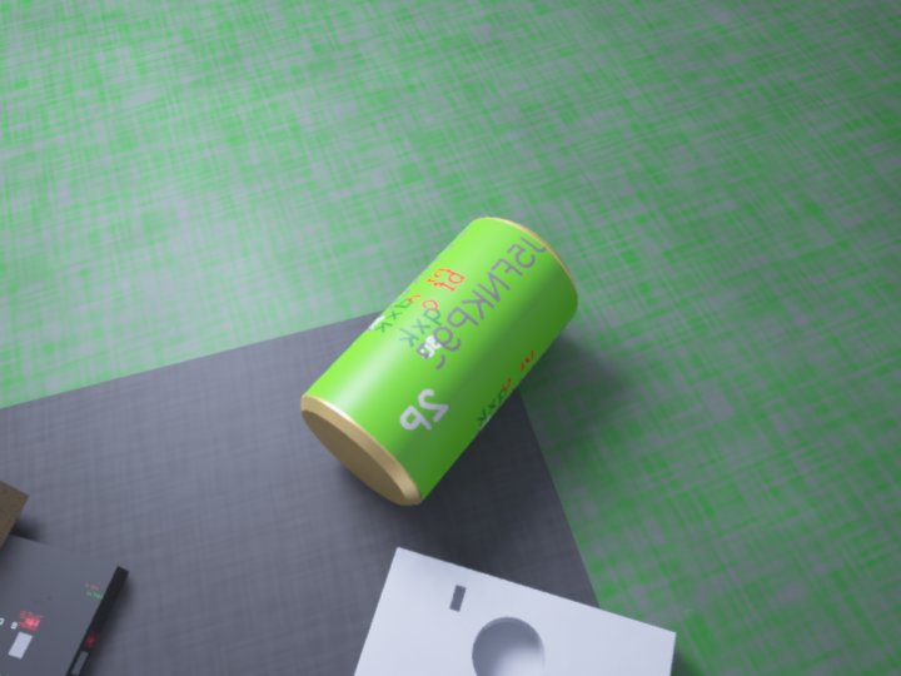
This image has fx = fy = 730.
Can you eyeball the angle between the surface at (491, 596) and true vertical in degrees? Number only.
90
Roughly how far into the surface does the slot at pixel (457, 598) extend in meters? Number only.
0.006
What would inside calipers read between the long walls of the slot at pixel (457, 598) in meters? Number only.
0.004
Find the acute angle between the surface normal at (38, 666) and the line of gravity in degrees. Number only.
0
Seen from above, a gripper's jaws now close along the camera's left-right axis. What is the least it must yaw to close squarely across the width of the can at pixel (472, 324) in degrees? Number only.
41
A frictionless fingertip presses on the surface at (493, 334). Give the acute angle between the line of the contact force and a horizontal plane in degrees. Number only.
54
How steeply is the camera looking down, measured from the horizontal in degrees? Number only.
60
